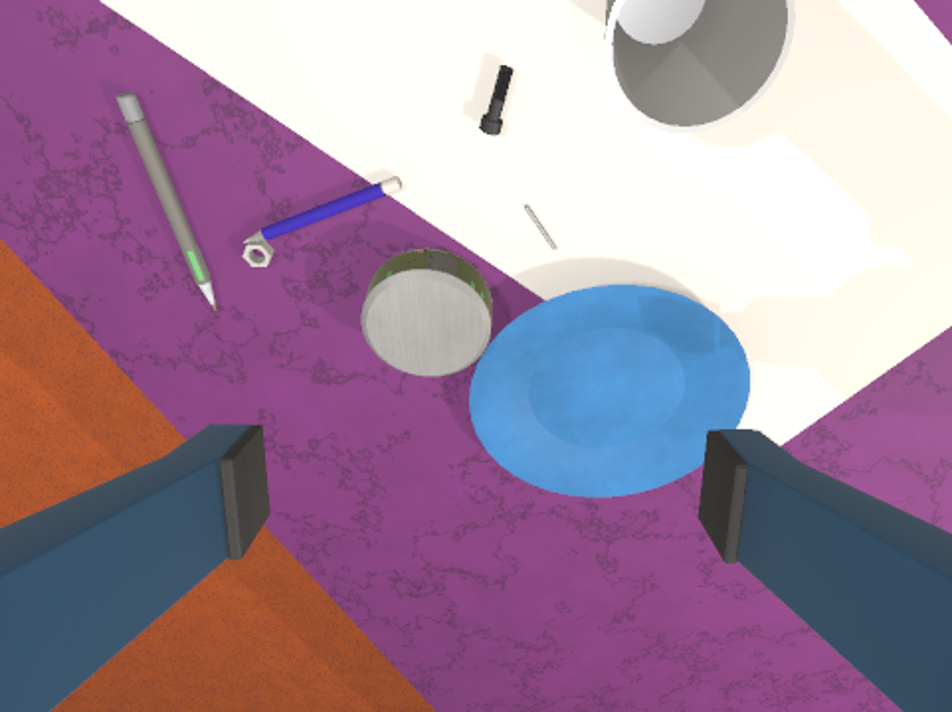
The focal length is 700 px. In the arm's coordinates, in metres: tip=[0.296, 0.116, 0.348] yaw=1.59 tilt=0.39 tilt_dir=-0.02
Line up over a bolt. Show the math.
Bolt: at (497, 101)
Spot straight below the gripper: (499, 68)
Gap right in the image ≈ 0.000 m
Gap up in the image ≈ -0.014 m
Image right, in the arm's axes = (cos(yaw), sin(yaw)) = (cos(1.59), sin(1.59)) = (-0.019, 1.000)
Image up, in the arm's axes = (-sin(yaw), cos(yaw)) = (-1.000, -0.019)
Move = gap right * image right + gap up * image up = 0.000 * (-0.019, 1.000) + (-0.014) * (-1.000, -0.019) = (0.014, 0.000) m
Goal = tip + move = (0.296, 0.116) + (0.014, 0.000) = (0.310, 0.116) m
Distance to move = sqrt(0.014^2 + 0.000^2) = 0.014 m
Already lined up (within 0.02 m)? 0.014 < 0.02, so yes
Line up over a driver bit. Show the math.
Driver bit: at (541, 228)
Spot straight below the gripper: (499, 68)
Gap right in the image ≈ 0.028 m
Gap up in the image ≈ -0.095 m
Image right, in the arm's axes = (cos(yaw), sin(yaw)) = (cos(1.59), sin(1.59)) = (-0.019, 1.000)
Image up, in the arm's axes = (-sin(yaw), cos(yaw)) = (-1.000, -0.019)
Move = gap right * image right + gap up * image up = 0.028 * (-0.019, 1.000) + (-0.095) * (-1.000, -0.019) = (0.094, 0.030) m
Goal = tip + move = (0.296, 0.116) + (0.094, 0.030) = (0.390, 0.146) m
Distance to move = sqrt(0.094^2 + 0.030^2) = 0.099 m
Already lined up (within 0.02 m)? 0.099 >= 0.02, so no
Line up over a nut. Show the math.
Nut: at (254, 258)
Spot straight below the gripper: (499, 68)
Gap right in the image ≈ -0.158 m
Gap up in the image ≈ -0.120 m
Image right, in the arm's axes = (cos(yaw), sin(yaw)) = (cos(1.59), sin(1.59)) = (-0.019, 1.000)
Image up, in the arm's axes = (-sin(yaw), cos(yaw)) = (-1.000, -0.019)
Move = gap right * image right + gap up * image up = -0.158 * (-0.019, 1.000) + (-0.120) * (-1.000, -0.019) = (0.123, -0.156) m
Goal = tip + move = (0.296, 0.116) + (0.123, -0.156) = (0.419, -0.040) m
Distance to move = sqrt(0.123^2 + (-0.156)^2) = 0.199 m
Already lined up (within 0.02 m)? 0.199 >= 0.02, so no
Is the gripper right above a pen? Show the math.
Pen: at (327, 210)
Spot straight below the gripper: (499, 68)
Gap right in the image ≈ -0.105 m
Gap up in the image ≈ -0.083 m
Image right, in the arm's axes = (cos(yaw), sin(yaw)) = (cos(1.59), sin(1.59)) = (-0.019, 1.000)
Image up, in the arm's axes = (-sin(yaw), cos(yaw)) = (-1.000, -0.019)
Move = gap right * image right + gap up * image up = -0.105 * (-0.019, 1.000) + (-0.083) * (-1.000, -0.019) = (0.085, -0.103) m
Goal = tip + move = (0.296, 0.116) + (0.085, -0.103) = (0.381, 0.013) m
Distance to move = sqrt(0.085^2 + (-0.103)^2) = 0.134 m
Lined up (within 0.02 m)? 0.134 >= 0.02, so no
